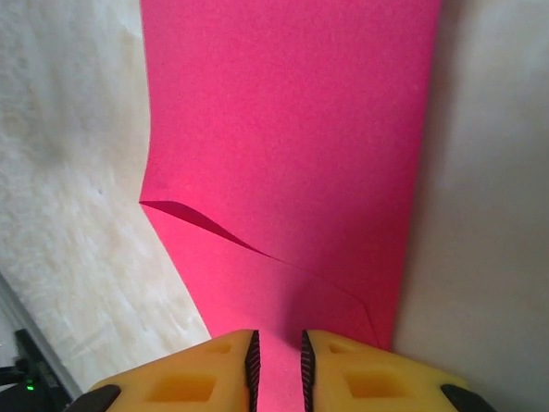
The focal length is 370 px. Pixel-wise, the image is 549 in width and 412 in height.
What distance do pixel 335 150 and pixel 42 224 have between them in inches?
10.16

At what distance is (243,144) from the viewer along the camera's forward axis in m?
0.094

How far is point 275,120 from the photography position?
0.086 m

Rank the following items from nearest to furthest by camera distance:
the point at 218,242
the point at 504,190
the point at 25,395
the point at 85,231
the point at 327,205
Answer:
1. the point at 504,190
2. the point at 327,205
3. the point at 218,242
4. the point at 85,231
5. the point at 25,395

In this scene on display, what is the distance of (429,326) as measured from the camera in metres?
0.071

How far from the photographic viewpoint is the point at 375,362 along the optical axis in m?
0.071

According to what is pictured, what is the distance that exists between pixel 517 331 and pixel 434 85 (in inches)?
1.74

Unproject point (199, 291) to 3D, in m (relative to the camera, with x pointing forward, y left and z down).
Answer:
(0.124, 0.026, 0.029)

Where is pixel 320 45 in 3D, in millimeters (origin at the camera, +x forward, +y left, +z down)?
(73, -9, -32)

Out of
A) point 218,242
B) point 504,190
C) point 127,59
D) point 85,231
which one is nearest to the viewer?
point 504,190

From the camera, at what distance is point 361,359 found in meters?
0.072

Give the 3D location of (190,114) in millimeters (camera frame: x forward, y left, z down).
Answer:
(108, 25, -27)

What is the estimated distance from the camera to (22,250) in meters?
0.326

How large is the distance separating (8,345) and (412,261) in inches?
24.35

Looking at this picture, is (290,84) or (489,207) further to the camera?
(290,84)

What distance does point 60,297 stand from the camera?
26.4 centimetres

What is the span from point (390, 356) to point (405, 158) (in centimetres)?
4.0

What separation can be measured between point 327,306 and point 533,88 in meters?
0.059

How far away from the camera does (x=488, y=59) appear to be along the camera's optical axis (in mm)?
56

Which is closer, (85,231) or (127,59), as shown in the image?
(127,59)

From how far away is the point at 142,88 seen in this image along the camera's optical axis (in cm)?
12.9

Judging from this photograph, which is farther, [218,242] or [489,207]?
[218,242]

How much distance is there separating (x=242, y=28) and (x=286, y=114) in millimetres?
24
